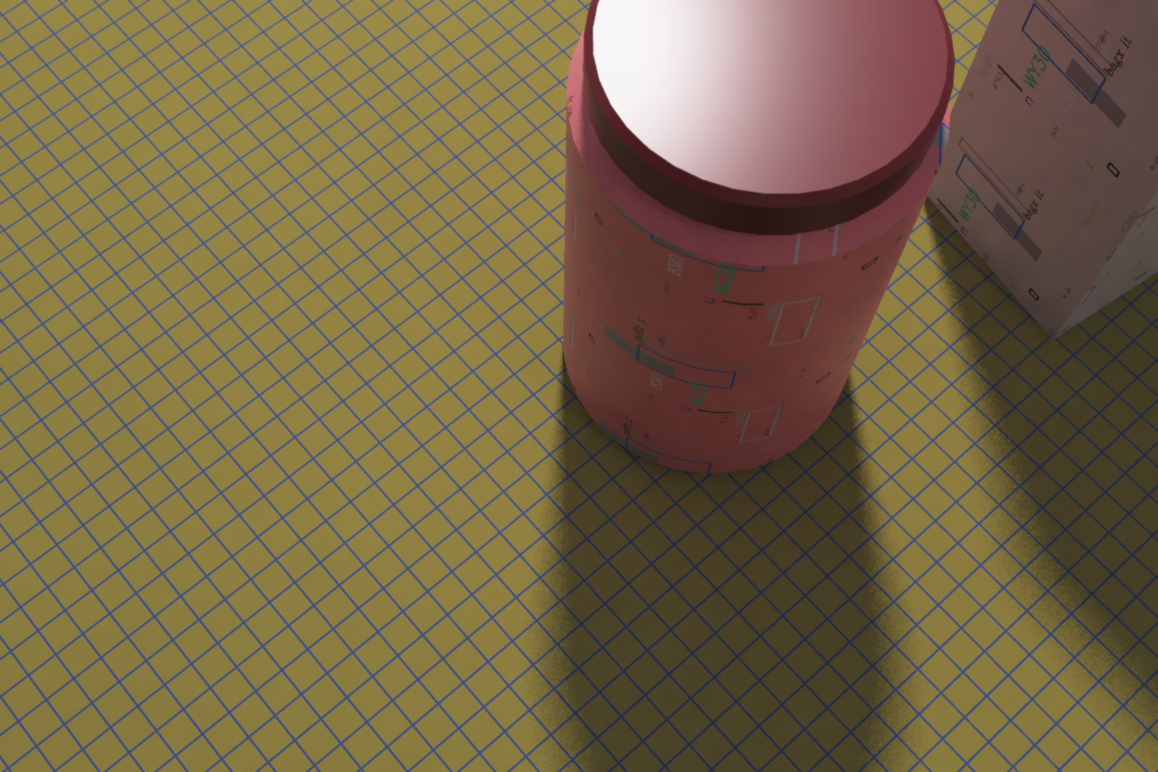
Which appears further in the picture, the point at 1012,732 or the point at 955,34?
the point at 955,34

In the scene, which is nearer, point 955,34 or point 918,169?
point 918,169

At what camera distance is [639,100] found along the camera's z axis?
30.5cm

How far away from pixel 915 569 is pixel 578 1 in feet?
0.718

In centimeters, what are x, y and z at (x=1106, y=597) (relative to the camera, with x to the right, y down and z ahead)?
(14.8, 6.0, 41.9)

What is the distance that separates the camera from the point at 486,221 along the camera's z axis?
46.5 centimetres

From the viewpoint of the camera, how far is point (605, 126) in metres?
0.308

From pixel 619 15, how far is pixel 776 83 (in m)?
0.036

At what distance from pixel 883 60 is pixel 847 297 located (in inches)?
2.20

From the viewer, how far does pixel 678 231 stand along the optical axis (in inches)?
12.34

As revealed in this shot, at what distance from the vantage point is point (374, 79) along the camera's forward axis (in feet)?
1.594

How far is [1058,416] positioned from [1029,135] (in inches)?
3.42

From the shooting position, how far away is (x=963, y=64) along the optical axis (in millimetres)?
492

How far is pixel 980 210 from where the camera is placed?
44.8cm

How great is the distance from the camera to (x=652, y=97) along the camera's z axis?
1.003 feet

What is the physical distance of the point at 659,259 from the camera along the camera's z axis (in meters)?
0.324

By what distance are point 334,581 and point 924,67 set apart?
214 millimetres

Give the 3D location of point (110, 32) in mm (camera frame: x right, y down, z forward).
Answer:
(-154, -117, 492)

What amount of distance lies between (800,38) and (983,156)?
139mm

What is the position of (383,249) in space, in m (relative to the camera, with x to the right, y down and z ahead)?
(-0.060, -0.042, 0.460)

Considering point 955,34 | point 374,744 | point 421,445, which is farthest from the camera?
point 955,34

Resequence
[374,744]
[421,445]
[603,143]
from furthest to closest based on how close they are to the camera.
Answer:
[421,445] → [374,744] → [603,143]
